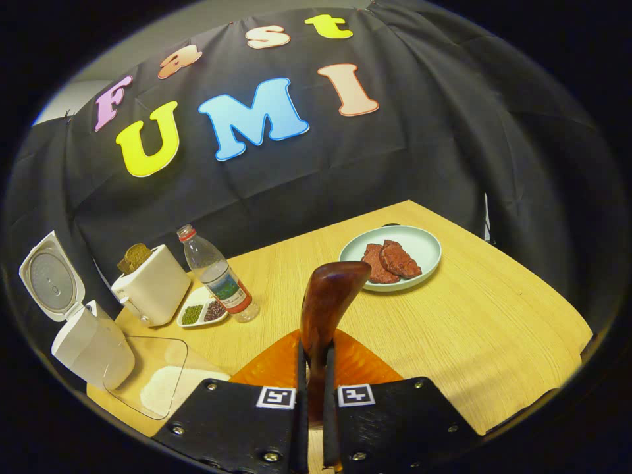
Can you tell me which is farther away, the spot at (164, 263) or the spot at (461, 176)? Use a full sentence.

When the spot at (164, 263) and the spot at (461, 176) are compared by camera distance, the farther is the spot at (461, 176).

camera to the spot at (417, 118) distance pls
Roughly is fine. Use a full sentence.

The image puts the spot at (417, 118) at a depth of 60 cm.

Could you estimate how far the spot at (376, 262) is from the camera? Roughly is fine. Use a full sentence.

In this image, the depth of the spot at (376, 262) is roughly 38 cm.

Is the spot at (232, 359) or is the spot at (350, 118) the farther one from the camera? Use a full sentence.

Between the spot at (232, 359) and the spot at (350, 118), the more distant from the lens is the spot at (350, 118).

